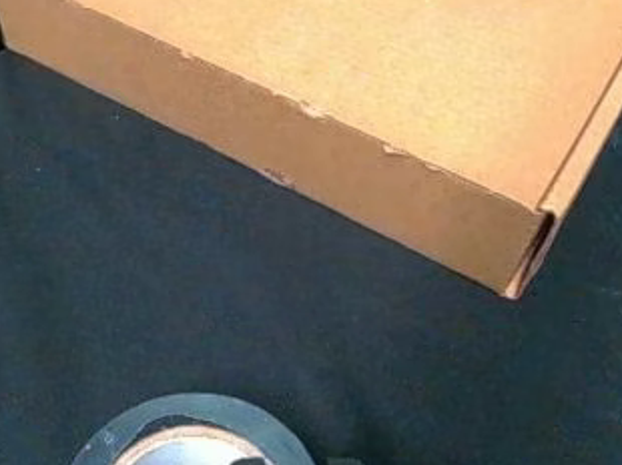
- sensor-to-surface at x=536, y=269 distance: 224 millimetres
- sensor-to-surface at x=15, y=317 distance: 217 millimetres
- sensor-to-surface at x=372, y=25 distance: 298 millimetres
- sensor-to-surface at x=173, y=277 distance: 228 millimetres
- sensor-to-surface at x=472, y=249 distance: 223 millimetres
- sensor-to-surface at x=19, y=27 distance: 269 millimetres
